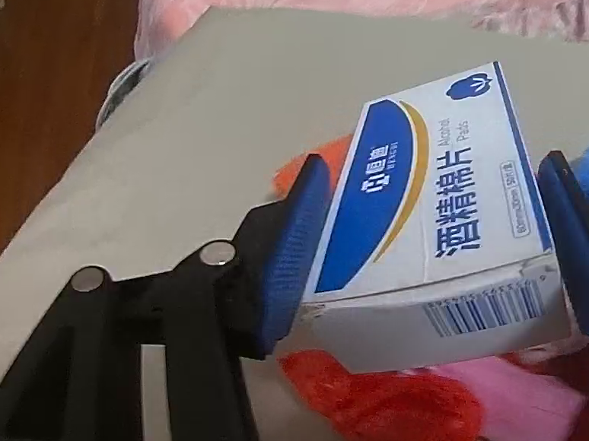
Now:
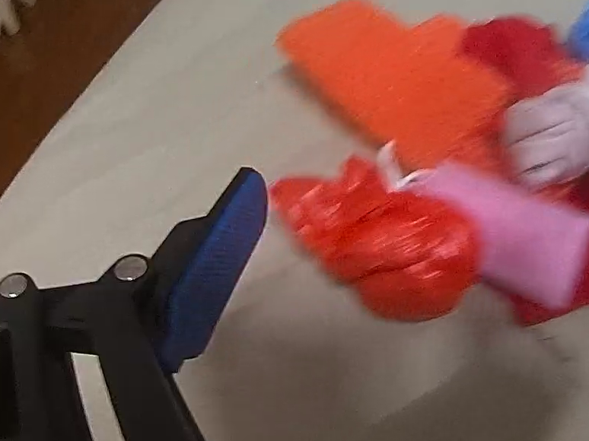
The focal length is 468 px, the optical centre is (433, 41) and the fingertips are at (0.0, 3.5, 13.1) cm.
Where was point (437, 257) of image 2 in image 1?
[448, 426]
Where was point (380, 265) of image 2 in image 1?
[390, 427]
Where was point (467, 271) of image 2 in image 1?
[472, 435]
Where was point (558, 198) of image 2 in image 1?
[553, 375]
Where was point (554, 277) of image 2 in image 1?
[545, 440]
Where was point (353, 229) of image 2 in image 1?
[365, 397]
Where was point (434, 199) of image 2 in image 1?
[443, 380]
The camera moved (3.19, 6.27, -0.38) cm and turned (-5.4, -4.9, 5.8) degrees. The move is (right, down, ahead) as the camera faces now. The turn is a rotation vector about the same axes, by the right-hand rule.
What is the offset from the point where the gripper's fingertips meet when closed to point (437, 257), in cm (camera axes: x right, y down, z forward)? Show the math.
Same point in image 1: (448, 426)
Lens distortion: too large to triangulate
Depth by eye ≈ 15.4 cm
Right of the camera ≈ 0.1 cm
Down from the camera ≈ 7.7 cm
Offset = (right, down, depth) - fingertips = (0.1, 7.7, 15.4) - (0.0, 3.5, 13.1) = (0.1, 4.2, 2.3) cm
Between the fingers? no
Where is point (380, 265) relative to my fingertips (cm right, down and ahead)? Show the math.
Same point in image 1: (390, 427)
Lens distortion: too large to triangulate
Depth by eye ≈ 15.1 cm
Right of the camera ≈ -1.9 cm
Down from the camera ≈ 7.9 cm
Offset = (right, down, depth) - fingertips = (-1.9, 7.9, 15.1) - (0.0, 3.5, 13.1) = (-1.9, 4.4, 2.0) cm
Between the fingers? no
